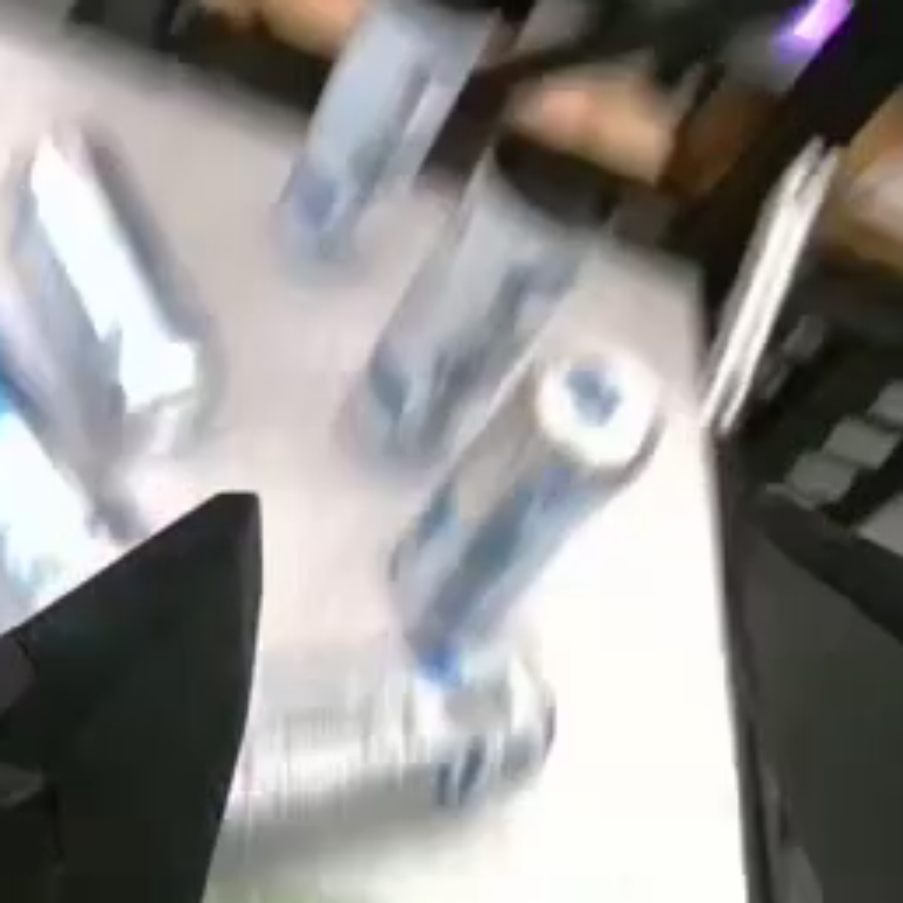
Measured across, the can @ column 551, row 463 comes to 4.9 cm.
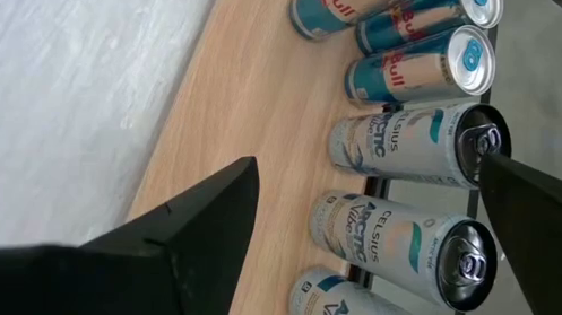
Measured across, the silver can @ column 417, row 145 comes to 5.1 cm.
